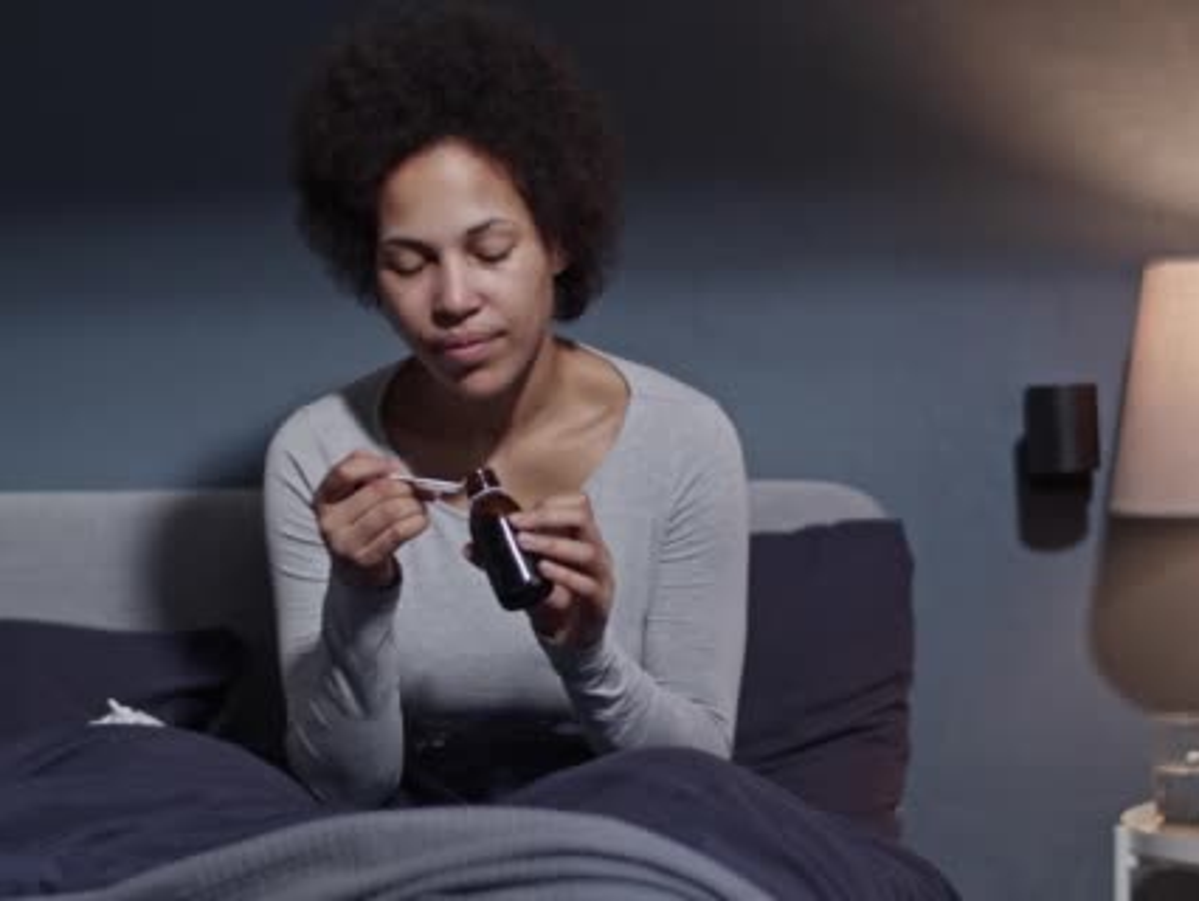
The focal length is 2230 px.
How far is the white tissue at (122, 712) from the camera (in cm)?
253.5
